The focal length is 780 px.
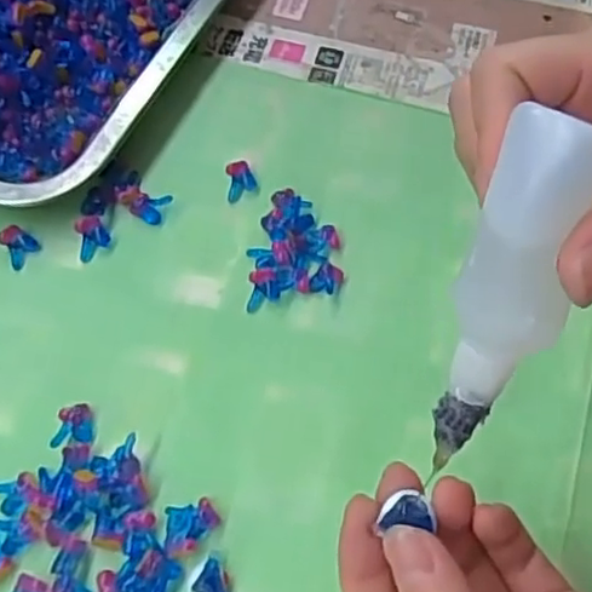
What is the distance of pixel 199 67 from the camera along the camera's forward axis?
0.387m

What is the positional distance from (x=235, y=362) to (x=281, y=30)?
184 millimetres

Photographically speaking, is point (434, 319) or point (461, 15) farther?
point (461, 15)

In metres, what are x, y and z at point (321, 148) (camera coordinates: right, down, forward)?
(0.012, -0.070, 0.366)

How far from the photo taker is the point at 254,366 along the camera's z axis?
0.316 metres

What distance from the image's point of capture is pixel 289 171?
0.357m

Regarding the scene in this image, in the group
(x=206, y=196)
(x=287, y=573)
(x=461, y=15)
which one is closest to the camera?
(x=287, y=573)

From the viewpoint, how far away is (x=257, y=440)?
30.3 centimetres

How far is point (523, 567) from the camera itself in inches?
9.56

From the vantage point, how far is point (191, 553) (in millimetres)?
286

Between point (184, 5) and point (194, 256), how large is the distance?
0.139 m

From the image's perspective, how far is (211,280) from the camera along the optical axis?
1.098ft

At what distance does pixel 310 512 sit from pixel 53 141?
7.82 inches

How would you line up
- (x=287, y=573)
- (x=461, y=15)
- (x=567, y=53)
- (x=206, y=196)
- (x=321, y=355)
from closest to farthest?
(x=567, y=53)
(x=287, y=573)
(x=321, y=355)
(x=206, y=196)
(x=461, y=15)

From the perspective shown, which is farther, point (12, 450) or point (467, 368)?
point (12, 450)

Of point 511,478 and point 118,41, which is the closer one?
point 511,478

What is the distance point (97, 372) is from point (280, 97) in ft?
0.515

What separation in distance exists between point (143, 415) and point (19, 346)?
0.058 meters

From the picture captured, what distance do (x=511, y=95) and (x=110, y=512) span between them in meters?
0.201

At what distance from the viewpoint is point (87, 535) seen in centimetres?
29.0

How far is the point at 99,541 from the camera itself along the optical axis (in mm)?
289

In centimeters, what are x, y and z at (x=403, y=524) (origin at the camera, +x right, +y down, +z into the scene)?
(3.0, 6.3, 22.3)

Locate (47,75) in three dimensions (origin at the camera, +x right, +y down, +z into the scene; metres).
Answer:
(-0.115, -0.104, 0.371)
